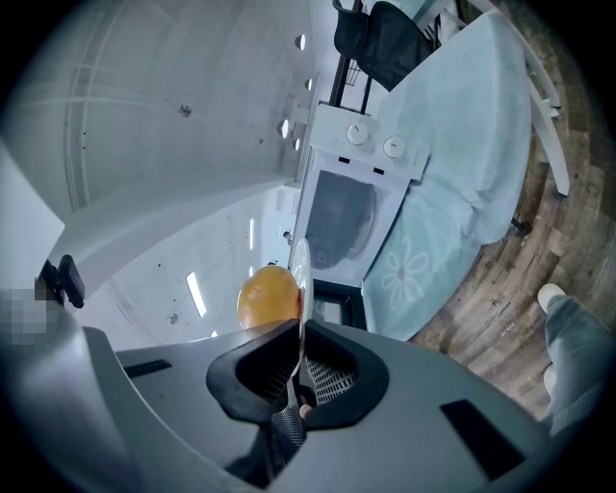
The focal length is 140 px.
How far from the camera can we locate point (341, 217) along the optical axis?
0.35 m

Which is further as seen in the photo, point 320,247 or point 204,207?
point 204,207

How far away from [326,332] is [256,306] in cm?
8.3

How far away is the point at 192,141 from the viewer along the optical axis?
61.56 inches

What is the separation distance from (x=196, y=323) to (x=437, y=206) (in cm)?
483.9

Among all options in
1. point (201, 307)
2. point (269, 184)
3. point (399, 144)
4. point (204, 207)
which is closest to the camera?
point (399, 144)

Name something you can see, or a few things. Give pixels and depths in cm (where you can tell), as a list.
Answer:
- plate (300, 274)
- white microwave (351, 208): 33.6 cm

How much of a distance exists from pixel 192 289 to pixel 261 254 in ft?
10.91

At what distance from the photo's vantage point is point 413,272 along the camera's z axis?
254 millimetres

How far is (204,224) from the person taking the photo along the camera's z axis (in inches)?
126.63

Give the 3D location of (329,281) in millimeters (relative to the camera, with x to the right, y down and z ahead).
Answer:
(73, 105, 452)

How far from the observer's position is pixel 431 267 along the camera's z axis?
21.0cm

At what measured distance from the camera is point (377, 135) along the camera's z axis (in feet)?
0.70

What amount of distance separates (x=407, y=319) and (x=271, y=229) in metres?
5.58

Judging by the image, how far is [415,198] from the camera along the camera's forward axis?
10.84 inches

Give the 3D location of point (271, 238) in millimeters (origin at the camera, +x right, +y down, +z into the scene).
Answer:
(-1379, -406, 5643)

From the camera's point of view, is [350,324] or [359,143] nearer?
[359,143]

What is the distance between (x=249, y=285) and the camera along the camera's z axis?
0.468 ft
